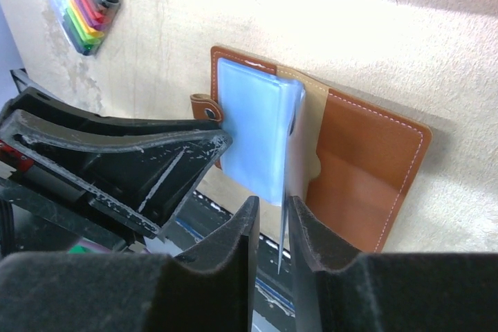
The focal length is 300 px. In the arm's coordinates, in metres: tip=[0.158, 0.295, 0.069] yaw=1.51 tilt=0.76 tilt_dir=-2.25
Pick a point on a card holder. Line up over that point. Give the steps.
Card holder: pixel (362, 144)
Where the gripper would land: (328, 162)
Gap right in the picture ~ 0.021 m
Gap up in the picture ~ 0.017 m
Picture right, in the arm's axes = (cos(yaw), sin(yaw)) = (cos(1.51), sin(1.51)) = (0.061, 0.998)
Picture up, in the arm's axes = (-sin(yaw), cos(yaw)) = (-0.998, 0.061)
Move = gap right * picture right + gap up * picture up = 0.021 * (0.061, 0.998) + 0.017 * (-0.998, 0.061) = (-0.016, 0.022) m
New position = tip + move = (0.158, 0.295) + (-0.016, 0.022) = (0.142, 0.317) m
Length of the move = sqrt((-0.016)**2 + 0.022**2) = 0.027 m
Lined up before the move (within 0.02 m)? 0.027 >= 0.02, so no
